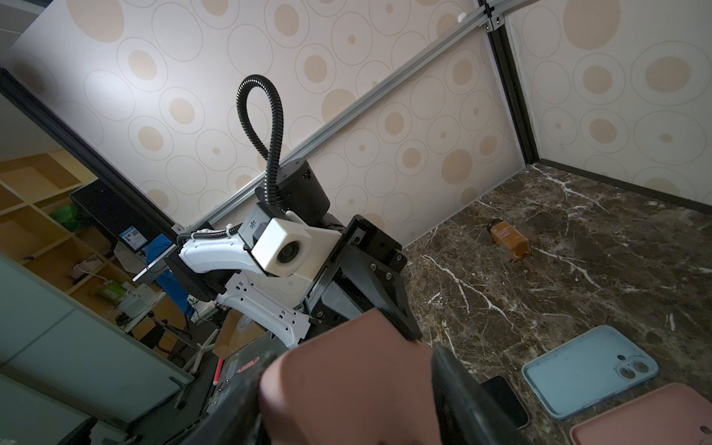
Operator: how far up or down should you move the gripper, in its own frame, to line up on the phone case at pixel (636, 428)? No need to be exact. Tell me briefly.
Robot: 0.26 m down in the tool frame.
Operator: Do I correct left or right to get aligned with the phone case at pixel (636, 428)? Tell me briefly.
Robot: Right!
Operator: Approach-axis distance from fingertips to the phone case at pixel (636, 428), please. No need to be exact. Tell me briefly.
Robot: Roughly 0.10 m ahead of the tips.
